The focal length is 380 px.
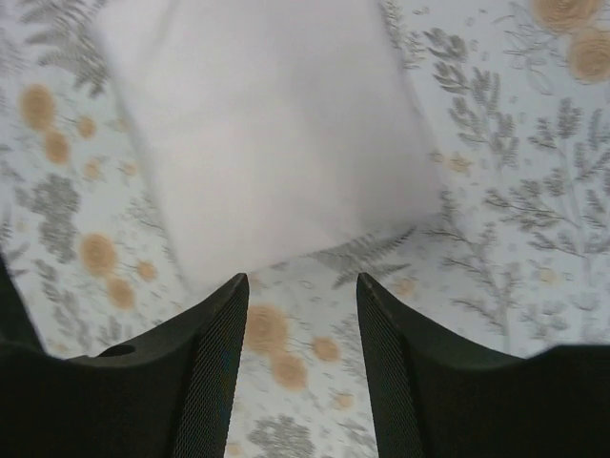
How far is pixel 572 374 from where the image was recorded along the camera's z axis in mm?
33

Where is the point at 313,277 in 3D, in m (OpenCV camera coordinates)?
(0.006, 0.035, 0.296)

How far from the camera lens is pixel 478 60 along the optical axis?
0.247 m

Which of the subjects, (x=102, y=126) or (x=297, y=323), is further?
(x=102, y=126)

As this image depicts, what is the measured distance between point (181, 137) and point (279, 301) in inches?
6.21

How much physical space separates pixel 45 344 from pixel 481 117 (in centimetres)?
44.9

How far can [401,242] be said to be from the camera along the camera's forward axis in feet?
0.904

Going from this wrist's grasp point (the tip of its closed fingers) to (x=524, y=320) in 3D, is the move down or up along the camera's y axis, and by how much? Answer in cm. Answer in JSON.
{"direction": "down", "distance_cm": 4.2}

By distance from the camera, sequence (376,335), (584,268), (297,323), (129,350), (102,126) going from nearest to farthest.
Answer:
(129,350) < (376,335) < (584,268) < (297,323) < (102,126)

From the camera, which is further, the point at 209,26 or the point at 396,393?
the point at 209,26

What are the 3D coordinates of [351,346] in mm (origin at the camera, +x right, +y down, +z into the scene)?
(36, 90, 296)

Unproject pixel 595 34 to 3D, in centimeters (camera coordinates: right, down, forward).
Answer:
(17.9, -12.2, 22.9)

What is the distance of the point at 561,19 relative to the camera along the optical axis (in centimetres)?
23.3

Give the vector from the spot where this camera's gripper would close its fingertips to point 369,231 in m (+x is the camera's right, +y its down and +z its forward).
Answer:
(0.049, -0.020, 0.131)

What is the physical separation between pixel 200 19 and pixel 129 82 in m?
0.082

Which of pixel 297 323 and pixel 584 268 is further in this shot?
pixel 297 323

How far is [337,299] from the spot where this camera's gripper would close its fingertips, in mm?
150

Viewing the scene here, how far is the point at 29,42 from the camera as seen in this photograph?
0.335 m

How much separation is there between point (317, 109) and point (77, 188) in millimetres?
234

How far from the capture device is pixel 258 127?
0.291 metres

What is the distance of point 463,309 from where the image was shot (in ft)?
0.888

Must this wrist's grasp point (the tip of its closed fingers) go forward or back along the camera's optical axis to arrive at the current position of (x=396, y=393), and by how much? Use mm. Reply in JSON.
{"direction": "back", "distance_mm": 66}

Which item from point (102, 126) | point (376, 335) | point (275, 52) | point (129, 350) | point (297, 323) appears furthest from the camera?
point (102, 126)

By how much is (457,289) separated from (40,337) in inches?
15.81

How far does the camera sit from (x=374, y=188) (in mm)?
275

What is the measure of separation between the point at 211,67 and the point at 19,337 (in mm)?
340

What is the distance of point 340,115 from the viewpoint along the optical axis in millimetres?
274
